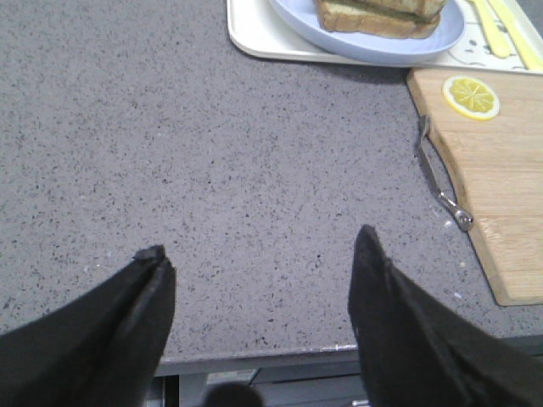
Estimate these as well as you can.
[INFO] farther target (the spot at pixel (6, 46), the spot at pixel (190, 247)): the spot at pixel (6, 46)
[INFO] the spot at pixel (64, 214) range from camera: 11.3 inches
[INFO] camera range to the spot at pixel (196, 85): 15.0 inches
